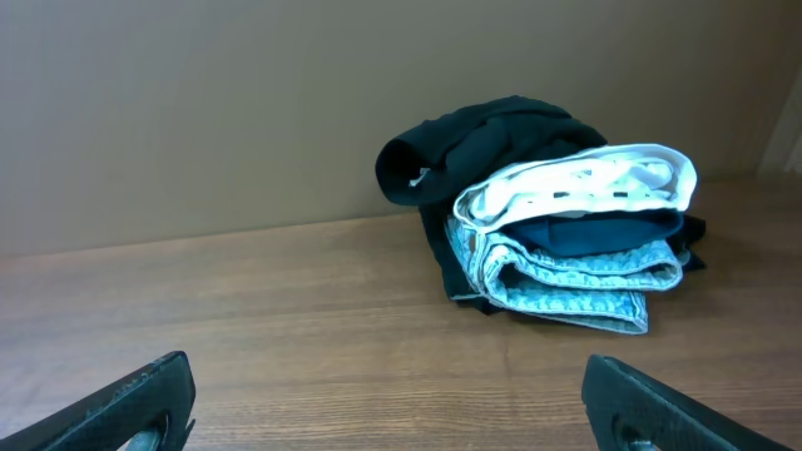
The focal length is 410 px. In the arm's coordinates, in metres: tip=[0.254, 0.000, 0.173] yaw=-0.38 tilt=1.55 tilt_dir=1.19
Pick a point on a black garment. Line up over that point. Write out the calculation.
Black garment: pixel (605, 232)
Spot straight below the gripper: below the picture
Offset right in the picture: about 0.167 m
Offset up in the picture: about 0.242 m
Picture right, in the arm's axes = (cos(yaw), sin(yaw)) = (cos(-0.38), sin(-0.38)) = (0.929, -0.371)
Picture up, in the arm's axes = (-sin(yaw), cos(yaw)) = (0.371, 0.929)
Move = offset right * picture right + offset up * picture up = 0.167 * (0.929, -0.371) + 0.242 * (0.371, 0.929) = (0.245, 0.163) m
New position = tip + move = (0.254, 0.000) + (0.245, 0.163) = (0.499, 0.163) m
Distance to move = sqrt(0.245^2 + 0.163^2) = 0.294 m
Lined up before moving (within 0.02 m)? 0.294 >= 0.02, so no
